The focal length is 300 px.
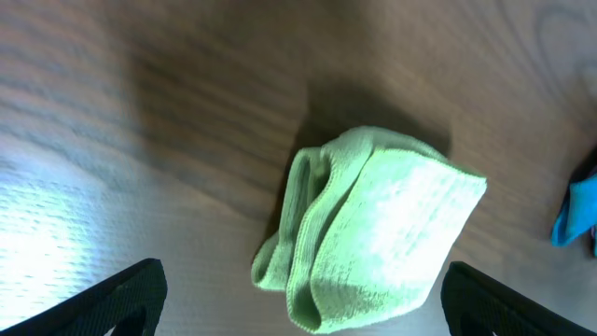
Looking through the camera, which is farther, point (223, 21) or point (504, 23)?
point (504, 23)

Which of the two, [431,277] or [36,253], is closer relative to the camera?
[36,253]

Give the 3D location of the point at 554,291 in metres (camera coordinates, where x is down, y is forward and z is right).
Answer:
(0.187, 0.457, 0.387)

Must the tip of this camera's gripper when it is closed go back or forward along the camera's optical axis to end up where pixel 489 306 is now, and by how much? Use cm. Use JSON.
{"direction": "back", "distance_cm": 2.3}

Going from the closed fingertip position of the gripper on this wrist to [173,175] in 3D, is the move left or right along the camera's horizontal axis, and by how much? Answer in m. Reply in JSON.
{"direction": "left", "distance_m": 0.069}

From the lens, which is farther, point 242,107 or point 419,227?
point 419,227

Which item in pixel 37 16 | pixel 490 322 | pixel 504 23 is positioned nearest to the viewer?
pixel 490 322

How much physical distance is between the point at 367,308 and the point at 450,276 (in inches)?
5.16

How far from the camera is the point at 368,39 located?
0.674 ft

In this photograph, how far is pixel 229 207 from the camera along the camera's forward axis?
18.7 cm

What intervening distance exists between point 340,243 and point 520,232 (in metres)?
0.304

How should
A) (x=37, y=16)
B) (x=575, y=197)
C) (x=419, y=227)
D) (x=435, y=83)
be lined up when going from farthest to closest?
(x=575, y=197) > (x=435, y=83) > (x=419, y=227) > (x=37, y=16)

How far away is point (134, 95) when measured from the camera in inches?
5.92

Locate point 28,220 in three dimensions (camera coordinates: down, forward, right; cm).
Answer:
(2.5, 14.2, -12.9)

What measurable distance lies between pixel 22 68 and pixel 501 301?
191 mm

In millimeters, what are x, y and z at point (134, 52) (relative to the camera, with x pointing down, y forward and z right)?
(-56, 146, -81)

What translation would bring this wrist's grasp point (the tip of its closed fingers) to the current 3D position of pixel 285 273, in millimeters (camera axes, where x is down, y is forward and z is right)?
(32, 93, -8)

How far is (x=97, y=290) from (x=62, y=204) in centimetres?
10.4

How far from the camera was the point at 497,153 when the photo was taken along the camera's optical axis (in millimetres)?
305

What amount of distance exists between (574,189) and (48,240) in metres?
0.526

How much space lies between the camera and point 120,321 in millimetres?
75

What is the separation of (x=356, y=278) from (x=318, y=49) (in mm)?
154

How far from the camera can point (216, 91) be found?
16.8 centimetres

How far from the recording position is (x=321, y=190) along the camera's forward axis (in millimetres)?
175

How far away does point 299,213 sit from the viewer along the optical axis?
0.624 ft

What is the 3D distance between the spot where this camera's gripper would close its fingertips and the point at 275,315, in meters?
0.148

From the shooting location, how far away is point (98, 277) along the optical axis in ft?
0.530
